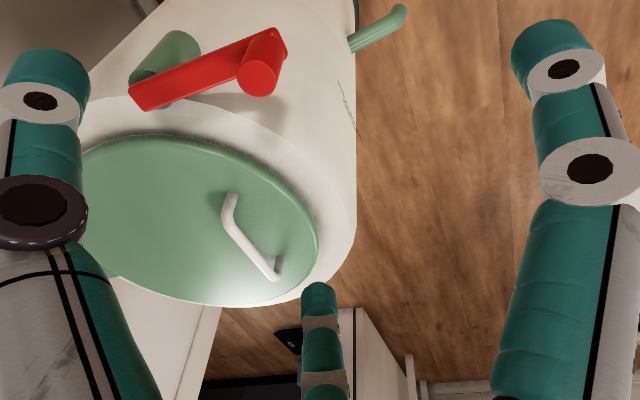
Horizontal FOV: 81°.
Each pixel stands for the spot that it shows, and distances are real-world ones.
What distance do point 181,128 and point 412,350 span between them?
2.099 metres

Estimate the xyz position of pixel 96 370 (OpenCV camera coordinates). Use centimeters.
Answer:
(-2.8, 2.2, 4.8)

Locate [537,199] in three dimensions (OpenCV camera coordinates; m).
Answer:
(0.711, -0.002, 1.220)

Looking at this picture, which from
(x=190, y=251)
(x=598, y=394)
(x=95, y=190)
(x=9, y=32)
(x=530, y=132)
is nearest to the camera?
(x=598, y=394)

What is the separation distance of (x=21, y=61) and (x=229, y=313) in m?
1.978

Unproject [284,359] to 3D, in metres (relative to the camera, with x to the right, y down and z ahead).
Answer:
(-0.219, 0.985, 2.304)

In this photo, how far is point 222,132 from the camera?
314 mm

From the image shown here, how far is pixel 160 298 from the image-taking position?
68.3 cm

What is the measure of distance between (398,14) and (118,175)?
1.573 ft

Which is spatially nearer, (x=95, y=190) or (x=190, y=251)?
(x=95, y=190)

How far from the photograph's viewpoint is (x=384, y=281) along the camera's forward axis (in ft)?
5.313

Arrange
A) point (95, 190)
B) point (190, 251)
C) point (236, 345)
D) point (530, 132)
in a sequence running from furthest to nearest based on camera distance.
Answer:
point (236, 345), point (530, 132), point (190, 251), point (95, 190)

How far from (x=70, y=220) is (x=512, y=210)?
1388 millimetres

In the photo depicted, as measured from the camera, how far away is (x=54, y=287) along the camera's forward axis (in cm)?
5.2

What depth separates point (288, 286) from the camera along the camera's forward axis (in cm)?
45.0

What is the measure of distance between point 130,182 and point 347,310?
62.07 inches

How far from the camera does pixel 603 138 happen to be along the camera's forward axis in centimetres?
6.3

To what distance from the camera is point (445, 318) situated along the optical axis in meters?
1.816

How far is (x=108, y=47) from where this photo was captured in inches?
27.60

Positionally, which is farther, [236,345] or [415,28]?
[236,345]

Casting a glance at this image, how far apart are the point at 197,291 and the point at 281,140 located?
0.258 meters

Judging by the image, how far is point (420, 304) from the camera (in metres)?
1.737

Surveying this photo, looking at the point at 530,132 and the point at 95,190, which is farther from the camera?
the point at 530,132
